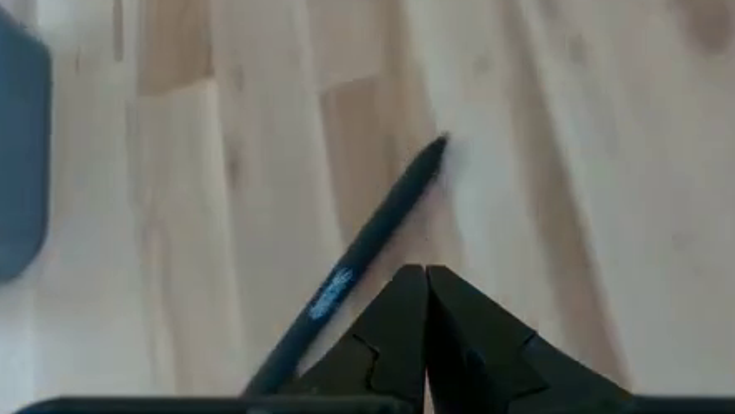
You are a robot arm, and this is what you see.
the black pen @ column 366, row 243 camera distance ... 20 cm
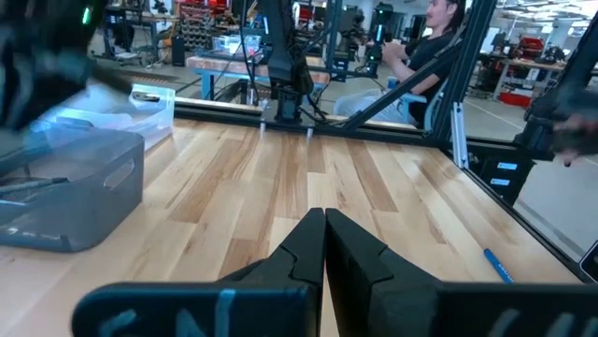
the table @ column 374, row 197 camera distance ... 47 cm
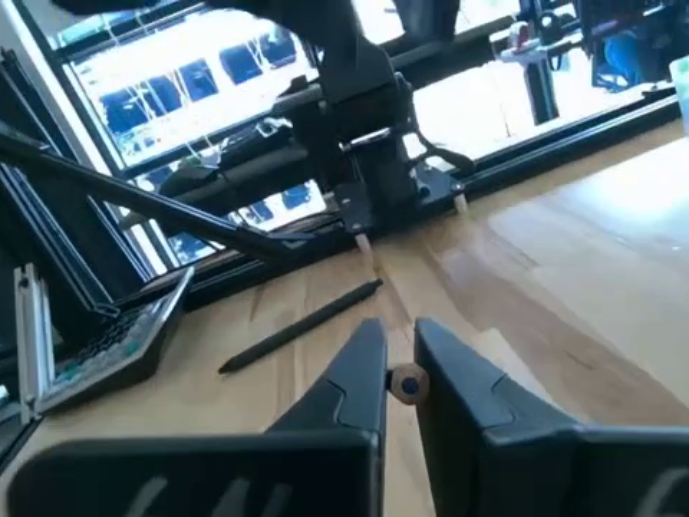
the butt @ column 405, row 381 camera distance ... 9 cm
